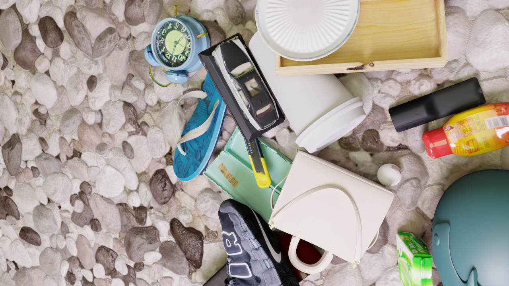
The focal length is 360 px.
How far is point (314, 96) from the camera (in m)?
0.572
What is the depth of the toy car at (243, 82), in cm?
66.1
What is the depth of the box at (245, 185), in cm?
73.2
